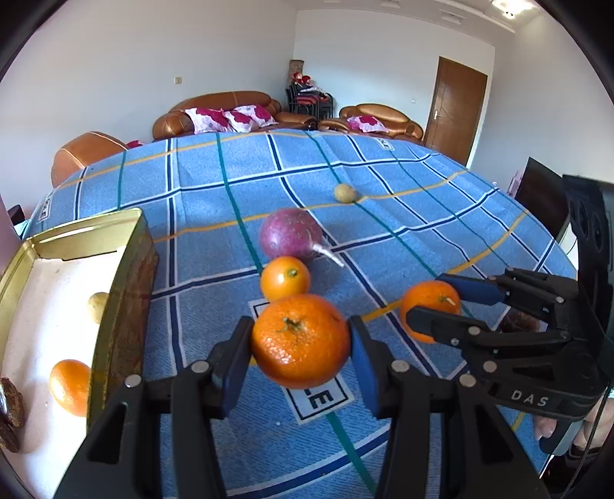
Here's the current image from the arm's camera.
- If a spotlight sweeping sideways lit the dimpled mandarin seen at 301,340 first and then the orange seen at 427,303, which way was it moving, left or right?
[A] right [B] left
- [A] right
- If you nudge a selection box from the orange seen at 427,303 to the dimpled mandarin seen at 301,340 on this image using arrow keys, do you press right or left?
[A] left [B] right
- [A] left
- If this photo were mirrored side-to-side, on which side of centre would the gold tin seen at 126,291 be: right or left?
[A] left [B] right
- [B] right
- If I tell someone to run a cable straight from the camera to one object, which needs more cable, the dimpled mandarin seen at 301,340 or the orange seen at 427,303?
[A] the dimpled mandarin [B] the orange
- [B] the orange
